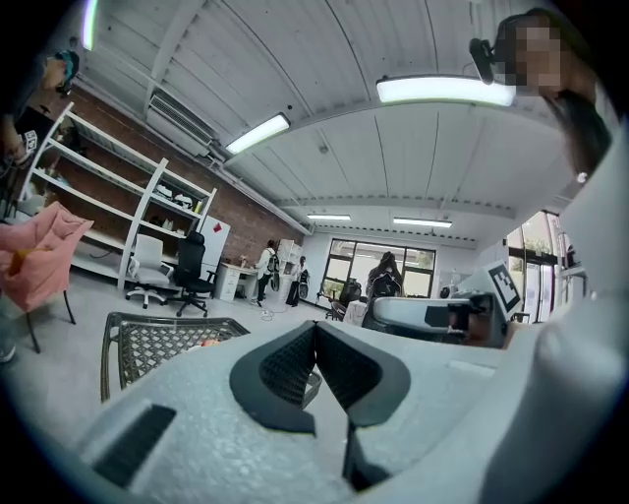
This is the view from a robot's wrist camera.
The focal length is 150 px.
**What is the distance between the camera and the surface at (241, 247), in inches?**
144.3 in or so.

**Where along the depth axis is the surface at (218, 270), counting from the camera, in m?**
2.932 m.

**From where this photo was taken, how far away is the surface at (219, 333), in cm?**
Maybe 57.7 cm.

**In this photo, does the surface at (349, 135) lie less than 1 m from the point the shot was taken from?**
No.

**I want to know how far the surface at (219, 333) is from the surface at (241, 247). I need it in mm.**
approx 3451 mm

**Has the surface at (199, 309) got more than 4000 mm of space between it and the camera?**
No.

